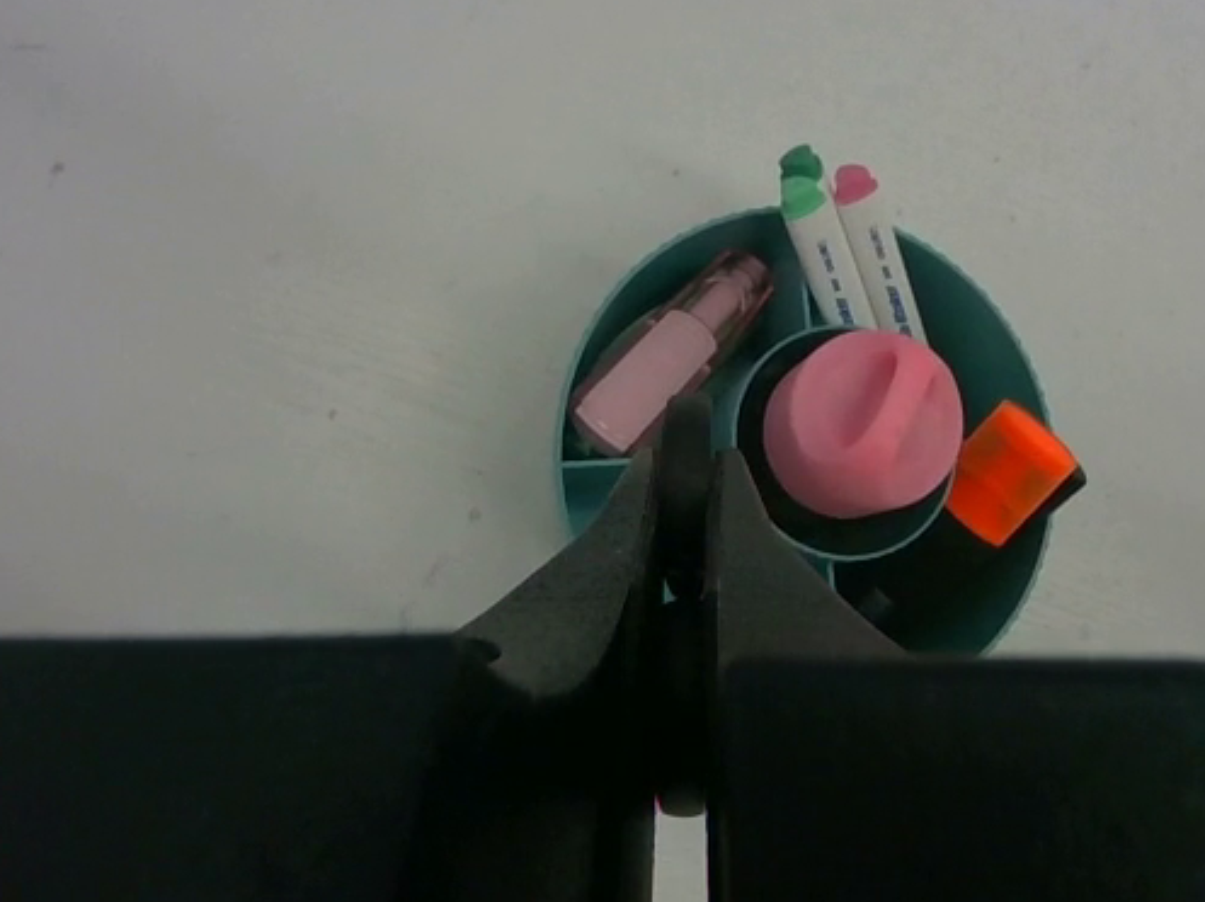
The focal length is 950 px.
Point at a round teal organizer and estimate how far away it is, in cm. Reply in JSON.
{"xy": [595, 328], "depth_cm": 26.5}
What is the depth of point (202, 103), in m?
0.348
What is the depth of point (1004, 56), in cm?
42.8
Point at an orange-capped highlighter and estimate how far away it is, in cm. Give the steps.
Location: (1014, 469)
Endpoints: (961, 524), (1052, 434)
Apparent size = sqrt((1052 - 961)^2 + (524 - 434)^2) = 128 px
Physical size: about 3.5 cm
Depth = focal length * physical size / apparent size = 950 * 3.5 / 128 = 26.0 cm
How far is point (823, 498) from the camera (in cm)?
21.9
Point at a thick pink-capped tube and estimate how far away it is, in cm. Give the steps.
Location: (859, 420)
Endpoints: (762, 425), (961, 425)
Apparent size = 961 - 762 = 199 px
Physical size: about 4.6 cm
Depth = focal length * physical size / apparent size = 950 * 4.6 / 199 = 22.0 cm
